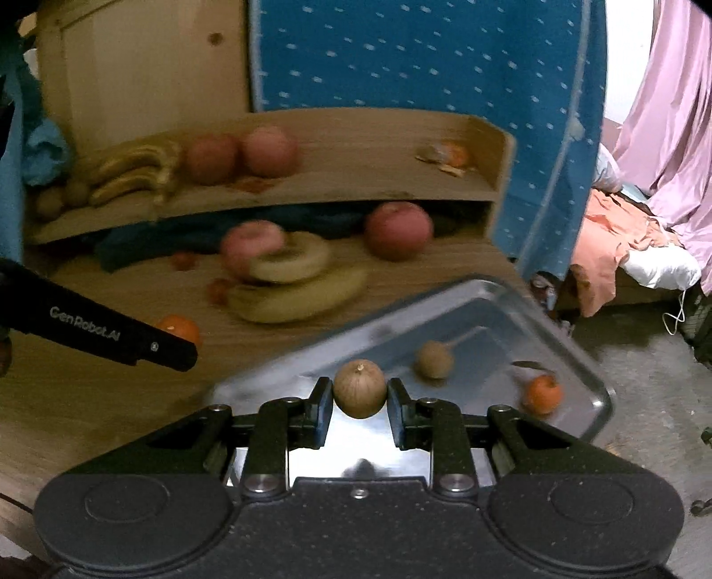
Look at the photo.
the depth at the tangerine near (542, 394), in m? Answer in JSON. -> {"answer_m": 0.213}
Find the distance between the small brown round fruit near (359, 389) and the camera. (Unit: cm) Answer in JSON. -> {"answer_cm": 13.7}
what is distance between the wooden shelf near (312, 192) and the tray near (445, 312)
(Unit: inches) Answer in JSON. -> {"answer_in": 7.3}
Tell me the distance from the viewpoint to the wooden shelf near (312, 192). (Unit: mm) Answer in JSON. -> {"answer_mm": 336}
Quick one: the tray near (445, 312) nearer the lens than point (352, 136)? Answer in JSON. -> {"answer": true}
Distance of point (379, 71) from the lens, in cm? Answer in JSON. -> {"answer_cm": 34.1}
